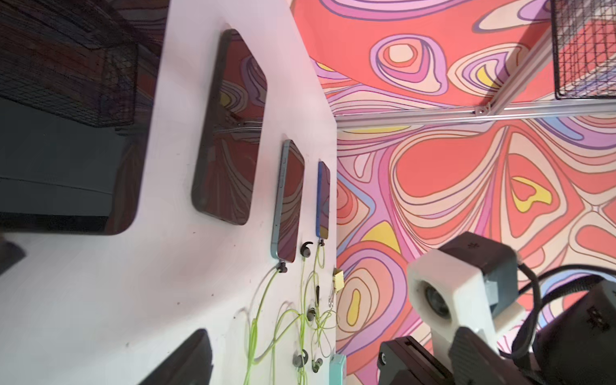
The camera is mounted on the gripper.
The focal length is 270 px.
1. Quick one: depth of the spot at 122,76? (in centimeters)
13.7
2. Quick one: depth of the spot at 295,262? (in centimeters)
40.2
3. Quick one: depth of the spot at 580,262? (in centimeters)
63.0
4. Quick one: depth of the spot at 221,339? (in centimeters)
22.2
